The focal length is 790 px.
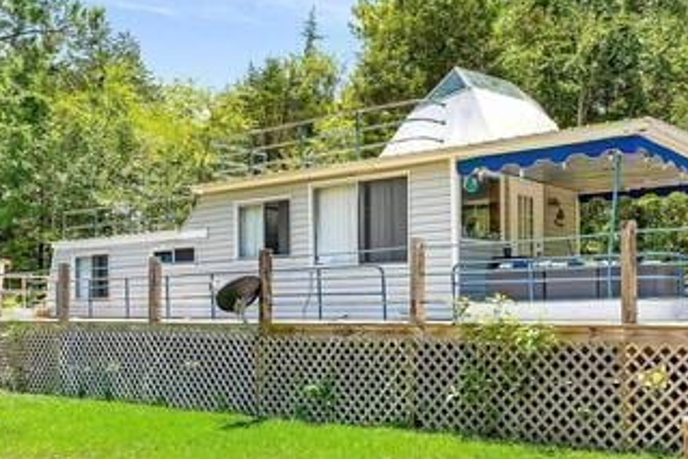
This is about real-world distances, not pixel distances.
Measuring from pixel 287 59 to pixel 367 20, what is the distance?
596 cm

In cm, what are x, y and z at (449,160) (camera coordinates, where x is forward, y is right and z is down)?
(1107, 149, -95)

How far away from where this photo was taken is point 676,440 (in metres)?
7.38

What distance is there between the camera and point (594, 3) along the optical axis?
78.6 feet

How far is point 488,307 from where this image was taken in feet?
29.2

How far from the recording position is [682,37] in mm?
19241

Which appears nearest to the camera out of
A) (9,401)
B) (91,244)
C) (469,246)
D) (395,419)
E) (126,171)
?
(395,419)

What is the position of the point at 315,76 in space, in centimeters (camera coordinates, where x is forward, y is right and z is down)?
(3337, -99, -611)

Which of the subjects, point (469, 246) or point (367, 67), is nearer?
point (469, 246)

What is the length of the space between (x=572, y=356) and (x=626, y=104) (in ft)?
55.9

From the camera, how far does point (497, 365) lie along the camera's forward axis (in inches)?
337

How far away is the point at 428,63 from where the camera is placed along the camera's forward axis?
26560 mm

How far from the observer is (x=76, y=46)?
33.8 metres

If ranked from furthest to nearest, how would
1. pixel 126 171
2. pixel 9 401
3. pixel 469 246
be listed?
pixel 126 171 > pixel 9 401 > pixel 469 246

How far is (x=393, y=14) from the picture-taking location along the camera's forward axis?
88.3 feet

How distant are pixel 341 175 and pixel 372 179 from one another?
0.50 m

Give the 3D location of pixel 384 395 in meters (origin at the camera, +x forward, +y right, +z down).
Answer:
(9.66, 0.51, 2.05)

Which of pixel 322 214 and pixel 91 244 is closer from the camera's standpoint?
pixel 322 214

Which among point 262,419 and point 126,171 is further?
point 126,171

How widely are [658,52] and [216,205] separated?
14.2m

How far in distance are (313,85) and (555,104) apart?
39.4ft

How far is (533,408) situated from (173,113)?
2954cm

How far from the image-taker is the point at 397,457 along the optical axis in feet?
24.7
